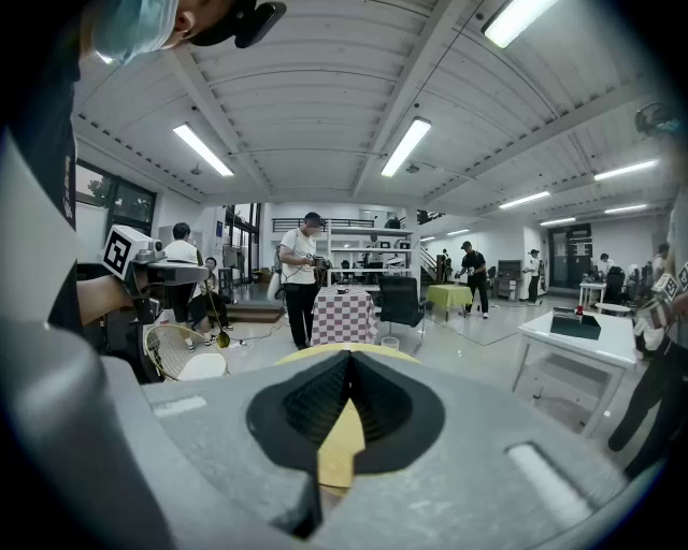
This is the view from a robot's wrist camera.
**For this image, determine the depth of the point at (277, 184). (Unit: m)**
3.28 m

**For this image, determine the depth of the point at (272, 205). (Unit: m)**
5.16 m

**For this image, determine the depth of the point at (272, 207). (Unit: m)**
5.17 m

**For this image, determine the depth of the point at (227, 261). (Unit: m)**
4.69 m

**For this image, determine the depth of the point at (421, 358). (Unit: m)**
1.77 m

